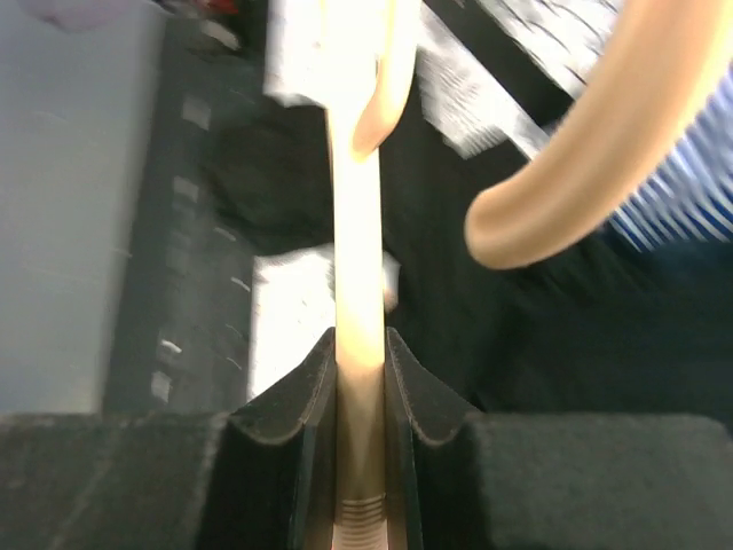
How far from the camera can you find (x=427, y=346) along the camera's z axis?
33.5 centimetres

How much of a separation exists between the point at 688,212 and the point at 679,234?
30 mm

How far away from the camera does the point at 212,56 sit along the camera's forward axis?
459 mm

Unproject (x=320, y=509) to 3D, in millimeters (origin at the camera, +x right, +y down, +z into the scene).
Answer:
(-8, 37, 72)

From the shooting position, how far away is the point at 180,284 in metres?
0.411

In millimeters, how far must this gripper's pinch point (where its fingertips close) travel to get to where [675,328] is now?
169

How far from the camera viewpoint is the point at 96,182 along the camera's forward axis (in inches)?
16.86

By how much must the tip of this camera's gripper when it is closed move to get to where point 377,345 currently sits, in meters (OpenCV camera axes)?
(0.004, -0.003, -0.041)

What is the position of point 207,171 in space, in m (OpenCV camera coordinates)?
(-0.141, -0.096, 0.397)

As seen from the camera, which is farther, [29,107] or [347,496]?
[29,107]

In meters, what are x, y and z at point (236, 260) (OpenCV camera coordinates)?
(-0.121, -0.018, 0.419)

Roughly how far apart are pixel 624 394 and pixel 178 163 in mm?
416

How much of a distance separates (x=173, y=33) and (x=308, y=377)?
496 mm

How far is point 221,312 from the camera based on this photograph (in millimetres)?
409

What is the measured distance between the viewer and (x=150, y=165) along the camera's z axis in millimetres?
433

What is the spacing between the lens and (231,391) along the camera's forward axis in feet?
1.293

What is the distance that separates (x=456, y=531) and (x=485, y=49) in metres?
0.447

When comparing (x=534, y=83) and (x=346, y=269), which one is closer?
(x=346, y=269)

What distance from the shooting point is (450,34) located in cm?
47.3

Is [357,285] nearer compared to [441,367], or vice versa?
[357,285]

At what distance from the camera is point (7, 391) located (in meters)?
0.388

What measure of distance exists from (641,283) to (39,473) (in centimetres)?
37.4

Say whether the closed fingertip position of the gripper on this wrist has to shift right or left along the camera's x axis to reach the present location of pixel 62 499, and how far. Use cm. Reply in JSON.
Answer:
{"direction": "left", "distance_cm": 1.9}

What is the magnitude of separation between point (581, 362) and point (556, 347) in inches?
0.79

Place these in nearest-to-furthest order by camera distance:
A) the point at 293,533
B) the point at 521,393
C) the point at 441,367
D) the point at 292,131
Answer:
the point at 293,533 → the point at 521,393 → the point at 441,367 → the point at 292,131

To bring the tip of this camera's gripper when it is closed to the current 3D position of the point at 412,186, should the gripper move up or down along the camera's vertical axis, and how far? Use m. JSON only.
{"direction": "up", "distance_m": 0.092}

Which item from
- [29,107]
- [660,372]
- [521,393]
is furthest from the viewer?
[29,107]
